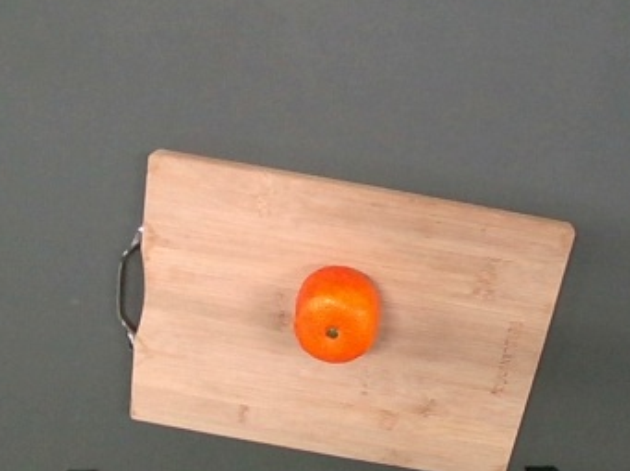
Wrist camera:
> To pick up the orange, how wide is it across? Reply in plain English.
Side to side, the width of the orange is about 6.4 cm.
> What would you say the width of the wooden cutting board is? Reply in plain English.
The wooden cutting board is approximately 32.4 cm in width.
> Depth reading at the wooden cutting board? Reply in plain English.
The distance from the camera to the wooden cutting board comes out to 59.2 cm.
